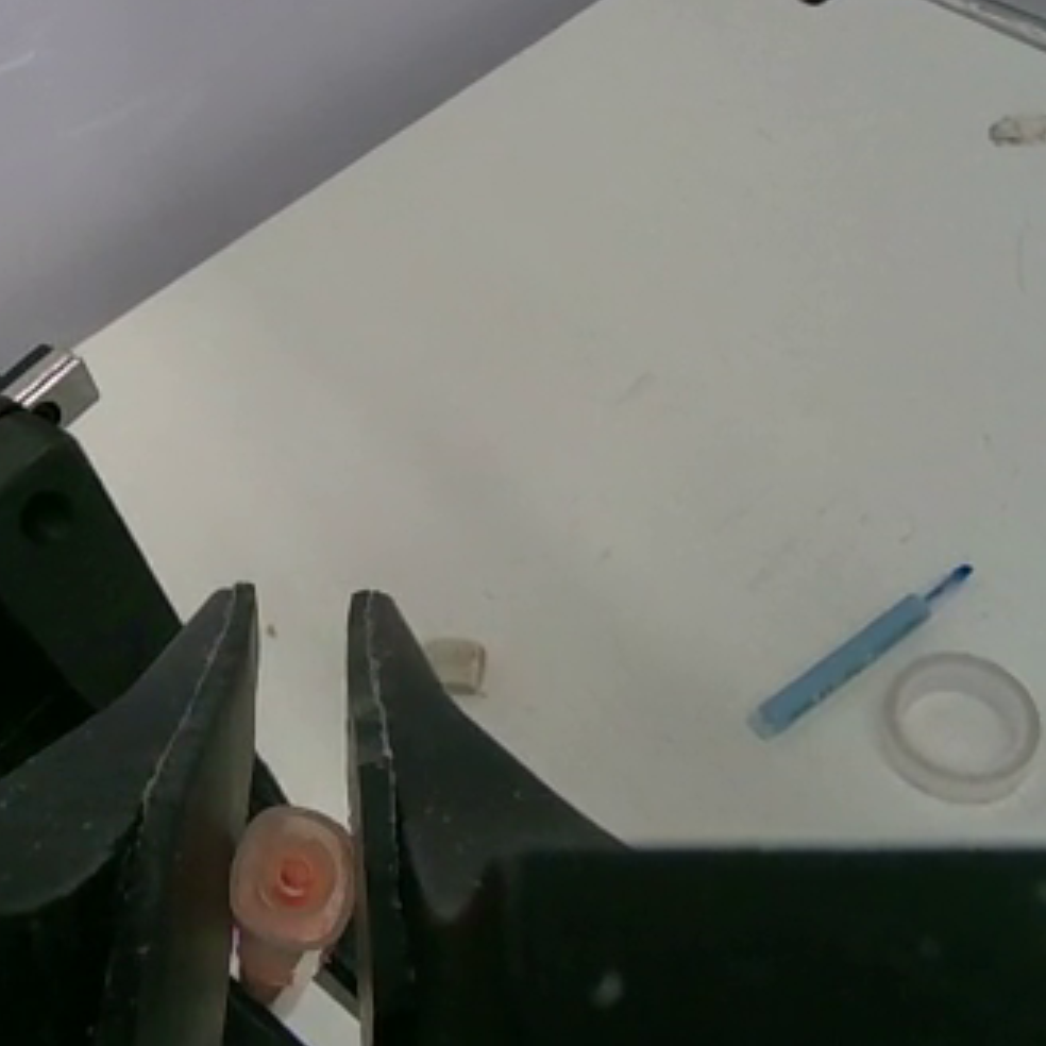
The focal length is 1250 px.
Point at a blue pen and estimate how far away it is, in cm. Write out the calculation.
Position in the image: (827, 674)
Endpoints: (757, 728), (971, 568)
Size in the image = √((971 − 757)² + (728 − 568)²) = 267 px
Actual size ≈ 10.7 cm
Depth = focal length × actual size / size in the image = 1250 × 10.7 / 267 = 50.1 cm
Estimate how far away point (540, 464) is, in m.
0.579
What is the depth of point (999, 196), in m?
0.588
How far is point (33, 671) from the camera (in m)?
0.192
